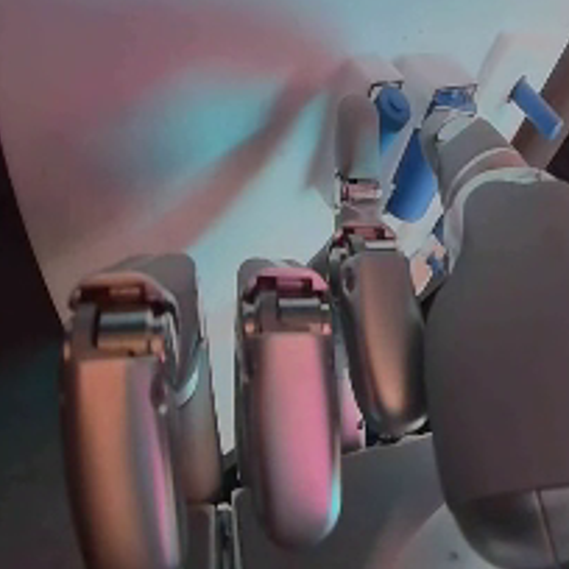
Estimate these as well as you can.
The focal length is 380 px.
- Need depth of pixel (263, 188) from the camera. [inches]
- roughly 5.9 inches
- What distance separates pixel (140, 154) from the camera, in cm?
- roughly 10.7 centimetres
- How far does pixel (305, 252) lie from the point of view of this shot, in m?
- roughly 0.206 metres
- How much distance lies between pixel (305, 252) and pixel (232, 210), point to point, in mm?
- roughly 67 millimetres
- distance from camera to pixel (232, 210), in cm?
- roughly 14.8 centimetres
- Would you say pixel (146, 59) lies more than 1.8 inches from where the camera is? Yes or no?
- yes
